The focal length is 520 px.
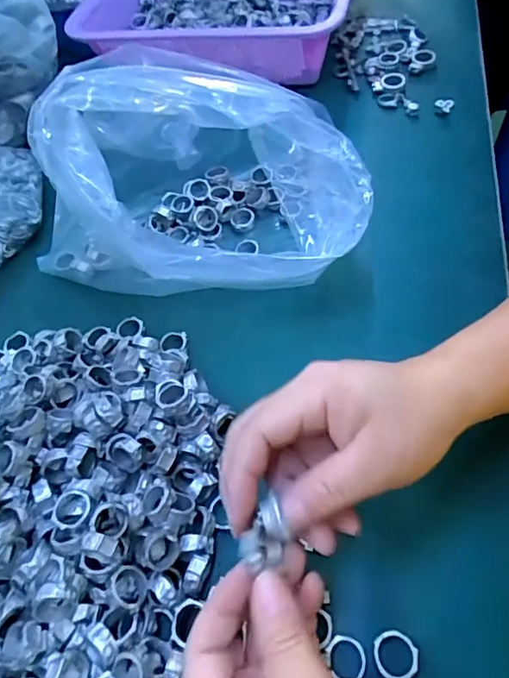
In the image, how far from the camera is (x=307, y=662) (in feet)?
0.70

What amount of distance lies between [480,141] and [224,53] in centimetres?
27.3

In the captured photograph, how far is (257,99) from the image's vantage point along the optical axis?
36.5cm

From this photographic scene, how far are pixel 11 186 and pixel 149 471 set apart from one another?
12.56 inches

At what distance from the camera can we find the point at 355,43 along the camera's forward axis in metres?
0.57

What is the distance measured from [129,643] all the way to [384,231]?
0.35 metres

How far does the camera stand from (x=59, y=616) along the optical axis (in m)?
0.29

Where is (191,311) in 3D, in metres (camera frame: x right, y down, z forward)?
(-0.050, -0.022, 0.413)

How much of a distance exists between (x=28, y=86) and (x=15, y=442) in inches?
14.56

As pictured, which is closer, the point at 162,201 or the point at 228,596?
the point at 228,596

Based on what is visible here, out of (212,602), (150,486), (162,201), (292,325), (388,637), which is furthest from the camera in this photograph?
(162,201)

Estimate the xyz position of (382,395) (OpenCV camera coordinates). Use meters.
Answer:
(0.059, 0.026, 0.242)

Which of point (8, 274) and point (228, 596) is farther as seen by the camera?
point (8, 274)

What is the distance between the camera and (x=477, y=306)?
1.318ft

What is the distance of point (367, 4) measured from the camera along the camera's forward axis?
0.61 m

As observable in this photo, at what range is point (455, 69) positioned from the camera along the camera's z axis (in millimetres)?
541

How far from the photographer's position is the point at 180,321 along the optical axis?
41.2cm

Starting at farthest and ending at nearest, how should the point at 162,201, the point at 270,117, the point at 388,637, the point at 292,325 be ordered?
the point at 162,201
the point at 292,325
the point at 270,117
the point at 388,637

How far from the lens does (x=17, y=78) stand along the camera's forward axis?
0.49 m

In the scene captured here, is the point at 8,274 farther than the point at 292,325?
Yes

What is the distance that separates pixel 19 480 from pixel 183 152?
33.0 cm

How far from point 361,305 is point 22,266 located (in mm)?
311

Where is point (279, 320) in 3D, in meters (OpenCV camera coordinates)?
(0.020, -0.015, 0.409)
